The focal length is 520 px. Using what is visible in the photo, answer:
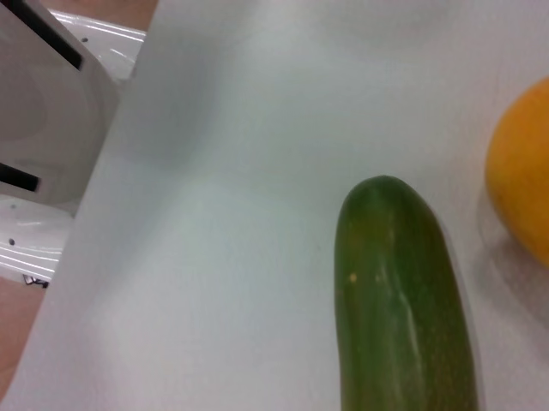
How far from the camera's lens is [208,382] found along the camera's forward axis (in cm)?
21.8

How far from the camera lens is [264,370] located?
0.216 meters

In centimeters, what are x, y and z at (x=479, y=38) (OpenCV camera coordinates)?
(8.6, -7.3, 22.7)

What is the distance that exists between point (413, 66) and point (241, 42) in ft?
0.259

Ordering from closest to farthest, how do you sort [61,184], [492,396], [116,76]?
[492,396]
[61,184]
[116,76]

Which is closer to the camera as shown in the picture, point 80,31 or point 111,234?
point 111,234

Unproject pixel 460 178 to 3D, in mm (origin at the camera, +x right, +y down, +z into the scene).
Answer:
(75, -12, 218)

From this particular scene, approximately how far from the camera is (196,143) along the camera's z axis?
0.777 feet

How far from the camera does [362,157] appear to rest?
225mm

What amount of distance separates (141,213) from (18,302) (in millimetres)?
931

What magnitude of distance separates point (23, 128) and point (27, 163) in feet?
0.131

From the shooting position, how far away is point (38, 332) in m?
0.230

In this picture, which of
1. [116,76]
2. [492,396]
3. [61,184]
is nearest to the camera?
[492,396]

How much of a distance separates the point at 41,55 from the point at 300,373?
55.9 centimetres

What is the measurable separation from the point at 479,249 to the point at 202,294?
4.61 inches

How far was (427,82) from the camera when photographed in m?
0.227

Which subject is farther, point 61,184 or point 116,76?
point 116,76

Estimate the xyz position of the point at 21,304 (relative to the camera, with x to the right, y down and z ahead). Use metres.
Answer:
(-0.506, 0.191, 1.027)

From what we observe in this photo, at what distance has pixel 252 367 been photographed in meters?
0.217

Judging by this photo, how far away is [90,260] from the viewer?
0.233 m

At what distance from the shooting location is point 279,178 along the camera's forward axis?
0.229m

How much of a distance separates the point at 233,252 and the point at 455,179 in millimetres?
99
